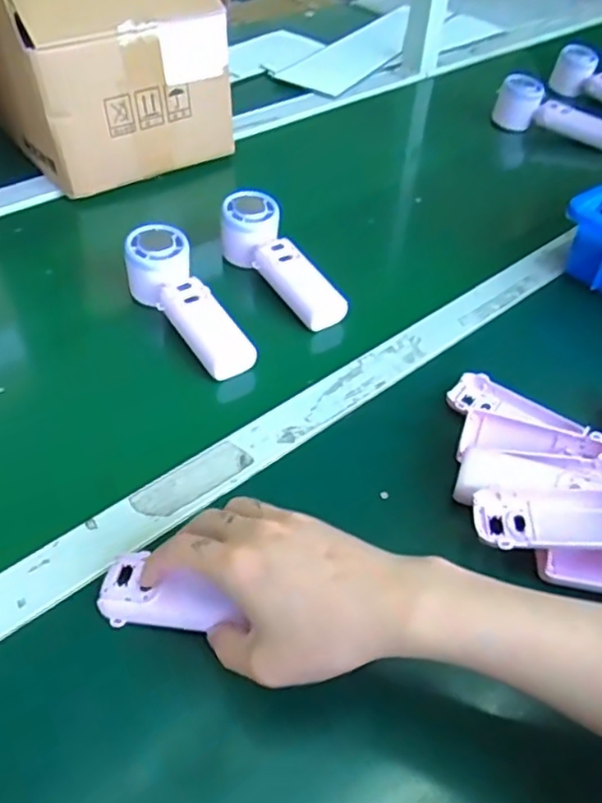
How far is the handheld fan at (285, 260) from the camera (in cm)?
61.8
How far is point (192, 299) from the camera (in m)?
0.544
